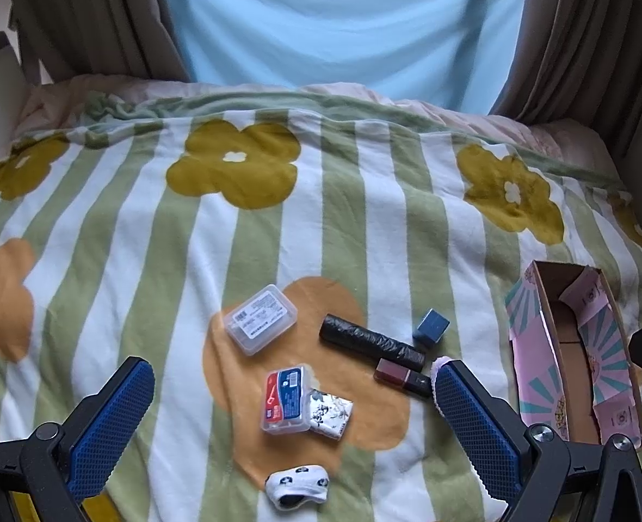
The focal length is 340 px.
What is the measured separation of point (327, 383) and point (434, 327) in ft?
0.532

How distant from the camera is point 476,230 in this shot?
531 millimetres

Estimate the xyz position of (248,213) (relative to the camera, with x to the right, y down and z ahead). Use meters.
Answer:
(-0.116, -0.078, 0.529)

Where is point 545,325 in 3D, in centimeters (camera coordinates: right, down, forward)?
(30.4, 8.4, 37.2)

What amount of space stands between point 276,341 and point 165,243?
230 millimetres

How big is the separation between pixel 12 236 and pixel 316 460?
25.59 inches

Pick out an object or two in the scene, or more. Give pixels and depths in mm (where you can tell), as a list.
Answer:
- black roll (371, 342): 430 mm
- open cardboard box (574, 358): 434 mm
- blue cube (431, 324): 435 mm
- white sock (297, 486): 298 mm
- clear plastic case (262, 318)
- patterned packet (330, 413): 361 mm

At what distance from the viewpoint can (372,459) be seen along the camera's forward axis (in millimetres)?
344

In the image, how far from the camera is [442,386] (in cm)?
10.9

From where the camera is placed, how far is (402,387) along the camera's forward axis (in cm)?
40.6

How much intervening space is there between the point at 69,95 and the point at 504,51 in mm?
1399

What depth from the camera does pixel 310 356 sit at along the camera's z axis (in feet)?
1.404

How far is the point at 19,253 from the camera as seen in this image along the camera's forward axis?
0.416 metres

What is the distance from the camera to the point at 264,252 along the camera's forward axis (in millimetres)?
498

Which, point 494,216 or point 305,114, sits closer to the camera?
point 494,216

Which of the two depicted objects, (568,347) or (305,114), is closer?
(568,347)

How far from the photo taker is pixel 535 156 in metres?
0.714

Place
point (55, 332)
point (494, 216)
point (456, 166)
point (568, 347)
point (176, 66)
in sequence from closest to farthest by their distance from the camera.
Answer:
point (55, 332) → point (568, 347) → point (494, 216) → point (456, 166) → point (176, 66)
